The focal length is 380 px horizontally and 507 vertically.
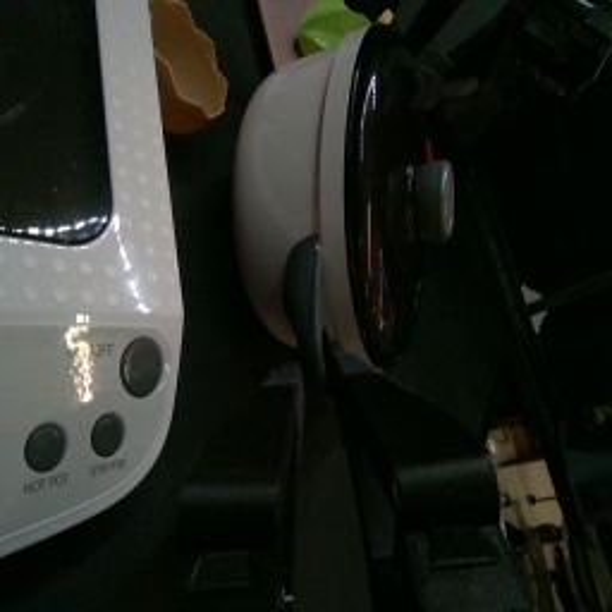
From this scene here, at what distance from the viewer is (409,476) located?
72 millimetres

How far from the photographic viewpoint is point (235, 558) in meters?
0.069

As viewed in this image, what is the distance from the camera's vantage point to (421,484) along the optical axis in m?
0.071

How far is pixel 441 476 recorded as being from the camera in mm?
72
